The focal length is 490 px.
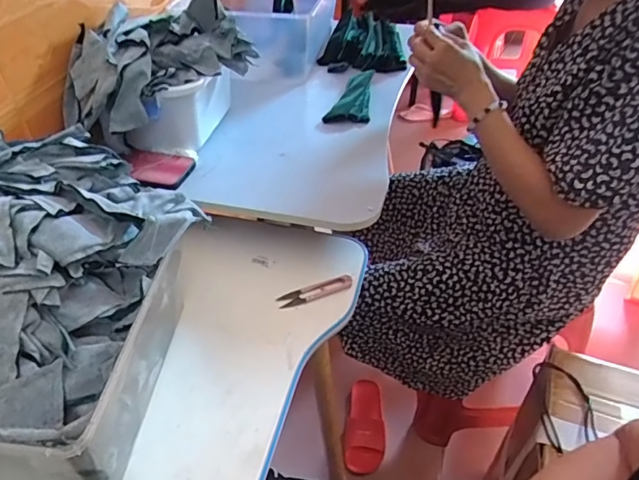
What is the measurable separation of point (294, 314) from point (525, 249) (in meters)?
0.471

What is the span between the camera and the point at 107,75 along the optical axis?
67.5cm

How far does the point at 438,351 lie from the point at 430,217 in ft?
0.938

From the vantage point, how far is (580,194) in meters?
0.682

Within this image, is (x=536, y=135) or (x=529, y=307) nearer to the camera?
(x=536, y=135)

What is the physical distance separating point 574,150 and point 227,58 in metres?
0.520

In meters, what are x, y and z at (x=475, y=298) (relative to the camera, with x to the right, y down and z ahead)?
(0.275, 0.103, 0.900)

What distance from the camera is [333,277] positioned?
680 millimetres

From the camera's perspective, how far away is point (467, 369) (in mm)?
1043

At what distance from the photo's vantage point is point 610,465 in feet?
1.393

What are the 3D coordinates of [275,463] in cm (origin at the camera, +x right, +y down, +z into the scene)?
(-10.0, 49.9, 110.5)

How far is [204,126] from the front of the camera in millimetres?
825

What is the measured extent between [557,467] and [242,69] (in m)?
0.714

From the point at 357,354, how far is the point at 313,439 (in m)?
0.260

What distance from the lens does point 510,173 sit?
71.8 centimetres

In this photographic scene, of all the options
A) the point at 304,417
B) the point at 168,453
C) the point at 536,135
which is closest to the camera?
the point at 168,453

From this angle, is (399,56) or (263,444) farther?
(399,56)

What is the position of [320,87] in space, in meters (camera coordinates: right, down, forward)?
(0.000, -0.325, 1.055)

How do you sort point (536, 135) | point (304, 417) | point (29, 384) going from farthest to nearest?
point (304, 417)
point (536, 135)
point (29, 384)

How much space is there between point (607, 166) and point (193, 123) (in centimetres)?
59.3

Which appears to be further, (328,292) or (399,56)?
(399,56)

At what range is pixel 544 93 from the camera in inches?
31.54

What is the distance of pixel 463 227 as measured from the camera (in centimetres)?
96.6
